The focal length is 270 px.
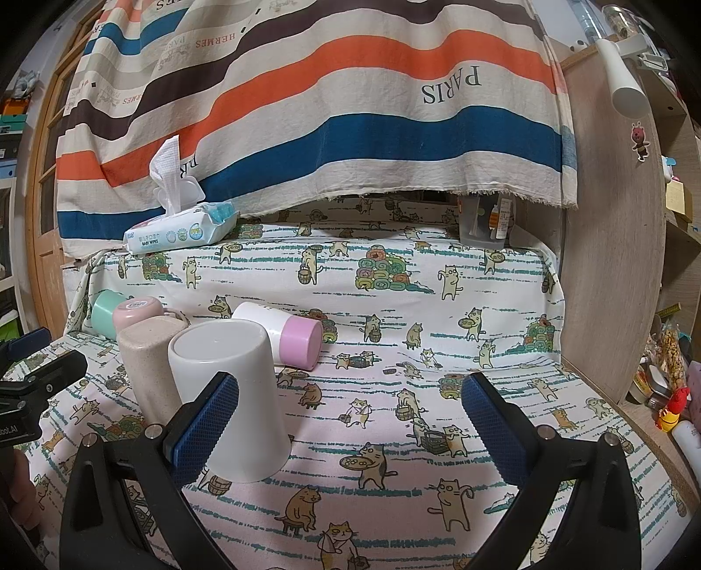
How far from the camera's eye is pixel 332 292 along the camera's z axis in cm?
37.6

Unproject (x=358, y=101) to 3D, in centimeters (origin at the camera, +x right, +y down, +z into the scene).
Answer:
(1.1, -25.5, 28.7)

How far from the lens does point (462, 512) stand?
136 mm

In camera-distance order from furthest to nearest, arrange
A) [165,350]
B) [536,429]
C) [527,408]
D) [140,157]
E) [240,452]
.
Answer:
1. [140,157]
2. [527,408]
3. [165,350]
4. [240,452]
5. [536,429]

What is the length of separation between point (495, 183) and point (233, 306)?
16.21 inches

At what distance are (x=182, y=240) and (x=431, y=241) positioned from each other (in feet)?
1.301

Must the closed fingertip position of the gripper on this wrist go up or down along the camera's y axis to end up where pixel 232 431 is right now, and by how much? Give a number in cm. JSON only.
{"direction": "down", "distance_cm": 5.4}

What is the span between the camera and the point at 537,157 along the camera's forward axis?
0.264 m

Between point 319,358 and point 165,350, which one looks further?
point 319,358

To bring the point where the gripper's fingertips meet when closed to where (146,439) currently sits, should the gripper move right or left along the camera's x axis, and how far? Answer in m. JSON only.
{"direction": "left", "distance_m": 0.066}

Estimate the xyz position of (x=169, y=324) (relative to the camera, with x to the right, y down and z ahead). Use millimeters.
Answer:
(-167, 26, 207)

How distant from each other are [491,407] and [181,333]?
200 mm

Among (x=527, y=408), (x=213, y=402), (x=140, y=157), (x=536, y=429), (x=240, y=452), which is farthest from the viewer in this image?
(x=140, y=157)

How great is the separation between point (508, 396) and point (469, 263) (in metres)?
0.194

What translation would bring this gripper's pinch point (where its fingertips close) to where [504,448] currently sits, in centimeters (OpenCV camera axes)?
(4.9, 1.3, -6.3)

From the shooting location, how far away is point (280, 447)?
0.606ft

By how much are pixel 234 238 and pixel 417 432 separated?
0.429m

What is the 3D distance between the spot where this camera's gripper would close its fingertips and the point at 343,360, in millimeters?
237

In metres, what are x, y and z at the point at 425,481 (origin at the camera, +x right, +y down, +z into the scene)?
(0.058, 0.144, 0.167)

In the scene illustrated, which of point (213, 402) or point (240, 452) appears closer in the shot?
point (213, 402)

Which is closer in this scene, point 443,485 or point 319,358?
point 443,485

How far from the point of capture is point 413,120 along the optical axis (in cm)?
33.1

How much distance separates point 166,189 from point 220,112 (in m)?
0.166

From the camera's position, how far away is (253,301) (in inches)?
15.16

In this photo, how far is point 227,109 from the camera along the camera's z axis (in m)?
0.351

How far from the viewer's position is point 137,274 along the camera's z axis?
396 mm

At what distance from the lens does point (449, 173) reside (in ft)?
1.146
